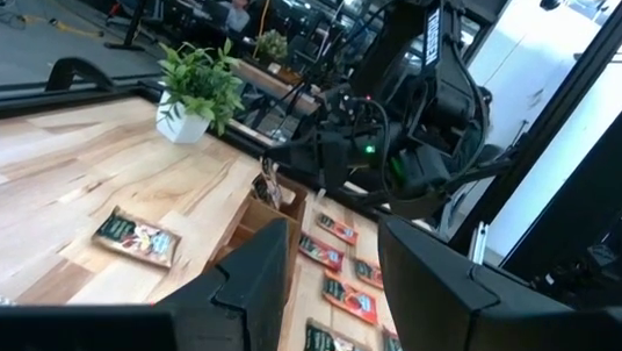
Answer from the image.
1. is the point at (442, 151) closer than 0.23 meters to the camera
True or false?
False
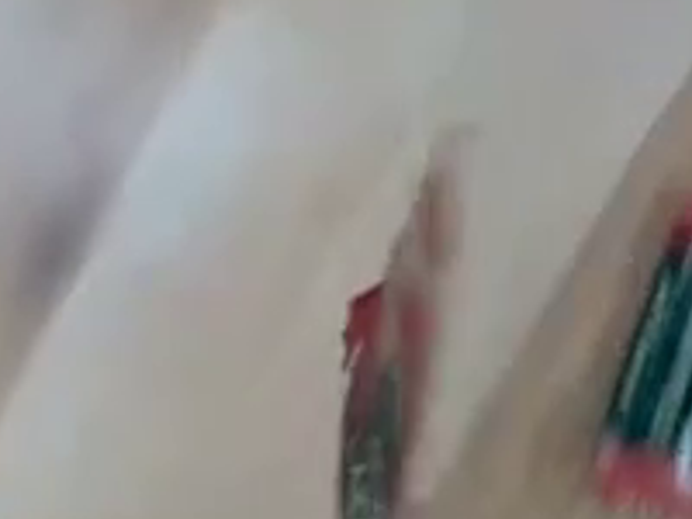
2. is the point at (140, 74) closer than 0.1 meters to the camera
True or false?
False
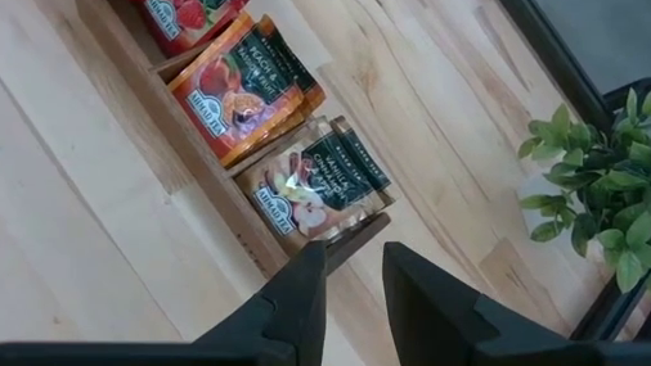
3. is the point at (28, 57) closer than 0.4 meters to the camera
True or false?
True
